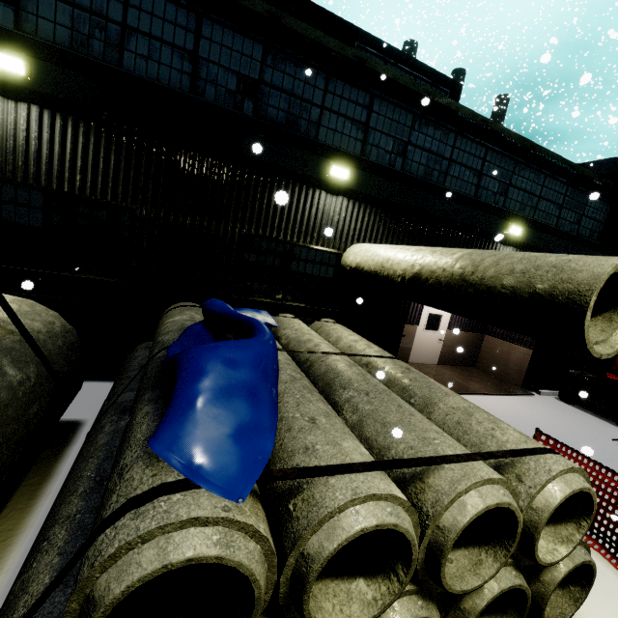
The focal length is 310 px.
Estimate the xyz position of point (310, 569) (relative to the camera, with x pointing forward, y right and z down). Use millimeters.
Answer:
(1815, 9, 1529)

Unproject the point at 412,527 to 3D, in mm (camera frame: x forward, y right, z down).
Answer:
(2115, 711, 1497)

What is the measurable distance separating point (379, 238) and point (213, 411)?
22.7 feet

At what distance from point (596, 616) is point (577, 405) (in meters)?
10.1

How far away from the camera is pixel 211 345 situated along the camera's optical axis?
266cm

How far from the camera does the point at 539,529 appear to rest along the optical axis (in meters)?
2.65

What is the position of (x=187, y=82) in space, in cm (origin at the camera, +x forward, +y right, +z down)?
(596, -234, -437)

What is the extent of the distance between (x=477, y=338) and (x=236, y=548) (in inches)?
538

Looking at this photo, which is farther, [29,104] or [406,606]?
[29,104]

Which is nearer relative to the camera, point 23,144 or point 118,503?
point 118,503

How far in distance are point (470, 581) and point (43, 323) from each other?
5.46m

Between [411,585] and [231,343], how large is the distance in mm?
2394

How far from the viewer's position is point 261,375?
264cm

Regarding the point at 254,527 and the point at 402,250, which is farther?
the point at 402,250

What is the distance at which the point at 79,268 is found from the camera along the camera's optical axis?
601cm

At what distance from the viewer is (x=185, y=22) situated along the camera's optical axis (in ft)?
18.9

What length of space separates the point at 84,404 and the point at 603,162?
2268cm

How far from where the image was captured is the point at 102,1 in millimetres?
5285

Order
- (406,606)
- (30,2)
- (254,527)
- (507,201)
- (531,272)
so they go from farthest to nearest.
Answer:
(507,201) → (30,2) → (531,272) → (406,606) → (254,527)

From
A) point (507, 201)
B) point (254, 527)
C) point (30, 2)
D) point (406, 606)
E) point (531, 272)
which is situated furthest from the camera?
point (507, 201)

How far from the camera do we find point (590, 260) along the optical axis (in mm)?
3215

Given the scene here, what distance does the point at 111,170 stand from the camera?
5.73 metres

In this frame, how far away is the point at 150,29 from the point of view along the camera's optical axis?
5590 mm
